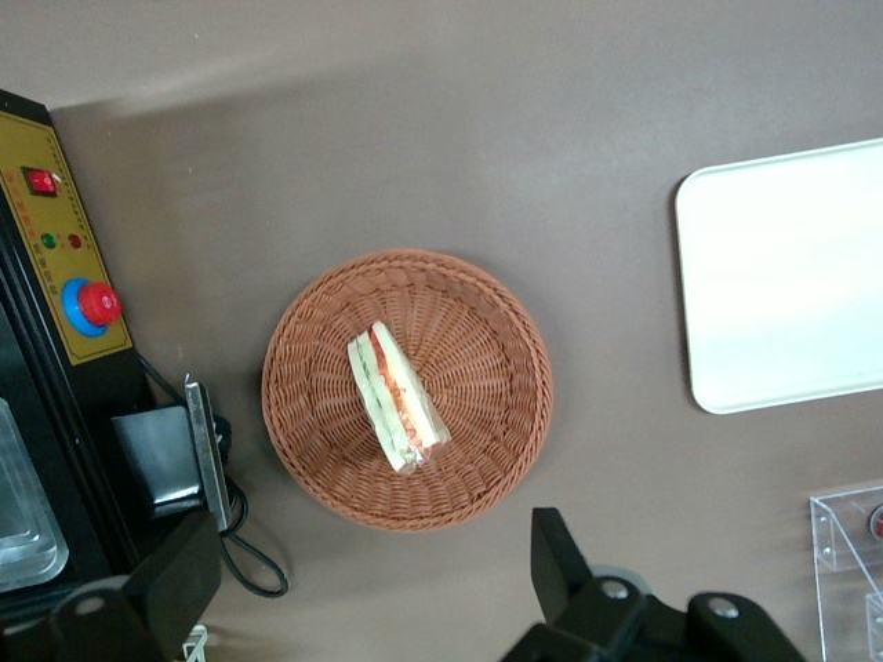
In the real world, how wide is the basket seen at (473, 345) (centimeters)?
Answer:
29.2
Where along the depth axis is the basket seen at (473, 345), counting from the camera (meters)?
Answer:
0.575
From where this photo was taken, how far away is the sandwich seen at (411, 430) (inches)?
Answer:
18.8
